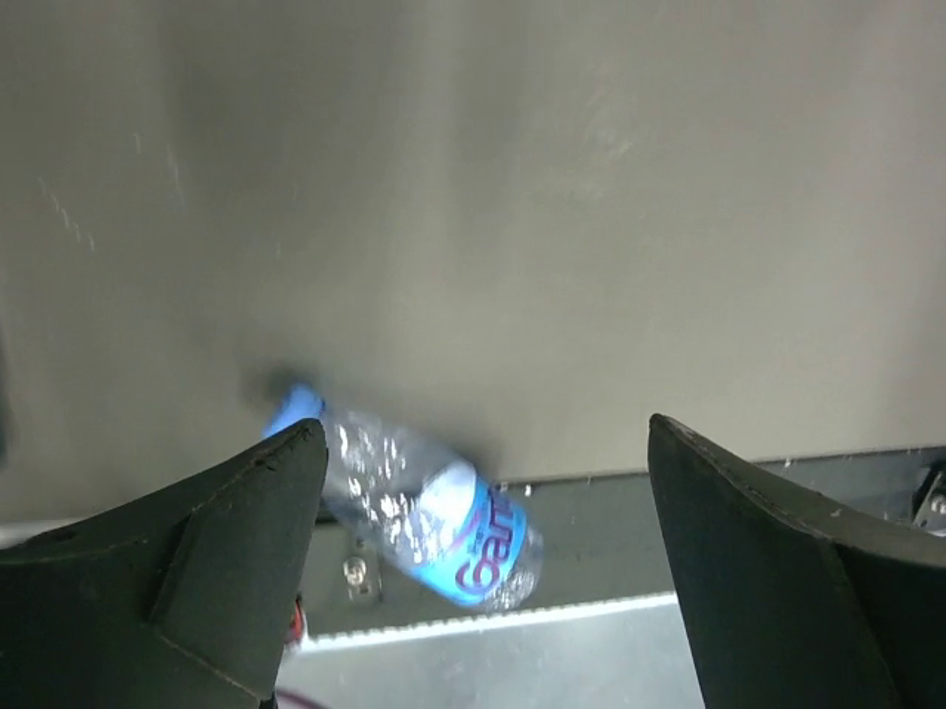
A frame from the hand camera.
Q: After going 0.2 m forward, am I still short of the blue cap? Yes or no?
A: no
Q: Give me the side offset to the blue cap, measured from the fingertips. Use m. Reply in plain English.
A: From here, 0.091 m left.
